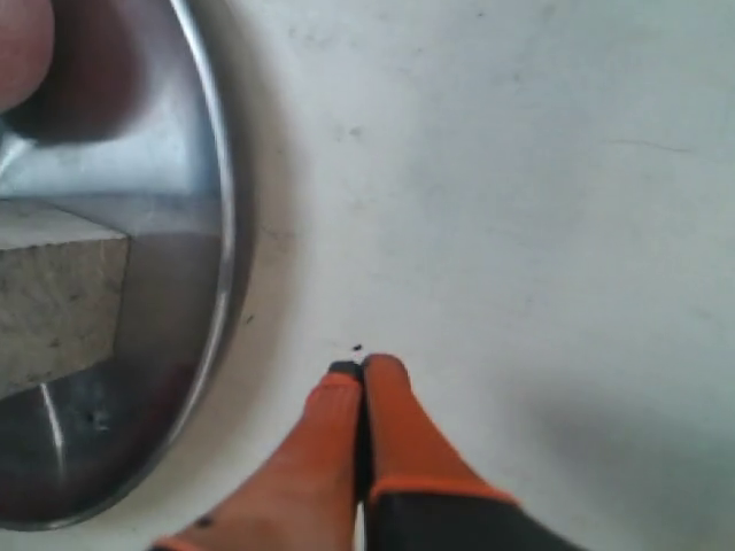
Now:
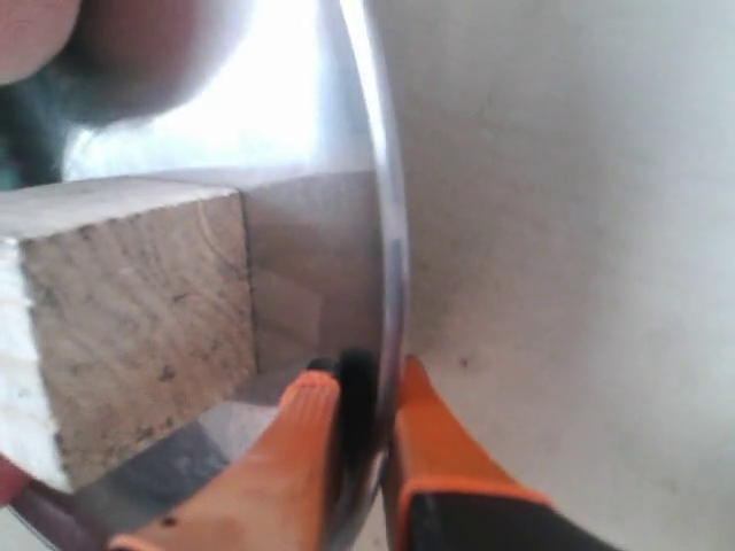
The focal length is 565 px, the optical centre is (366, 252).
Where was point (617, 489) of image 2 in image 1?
out of view
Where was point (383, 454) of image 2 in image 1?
moved
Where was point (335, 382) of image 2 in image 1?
on the gripper
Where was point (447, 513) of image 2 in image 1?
on the gripper
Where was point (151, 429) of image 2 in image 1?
moved
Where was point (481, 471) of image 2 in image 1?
on the gripper
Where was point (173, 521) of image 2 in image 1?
on the gripper
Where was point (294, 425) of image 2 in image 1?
on the gripper
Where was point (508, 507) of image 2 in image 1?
on the gripper
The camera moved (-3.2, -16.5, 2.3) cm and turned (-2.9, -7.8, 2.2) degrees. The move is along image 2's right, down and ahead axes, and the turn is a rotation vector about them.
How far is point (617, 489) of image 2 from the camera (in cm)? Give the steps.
In image 1: out of view, so can't triangulate
Depth by eye ≈ 12.3 cm
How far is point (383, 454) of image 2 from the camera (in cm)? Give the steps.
In image 1: it moved, so can't triangulate
Depth by eye ≈ 10.0 cm
